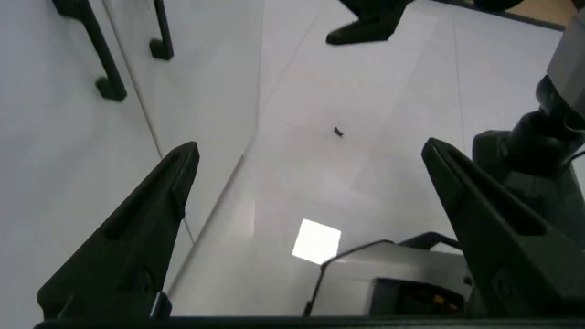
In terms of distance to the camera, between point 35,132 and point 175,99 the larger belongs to point 175,99.
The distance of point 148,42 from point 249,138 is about 516 mm.
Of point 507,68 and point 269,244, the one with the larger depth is point 507,68.
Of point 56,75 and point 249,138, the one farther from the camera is point 249,138.
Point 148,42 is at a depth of 343 mm.
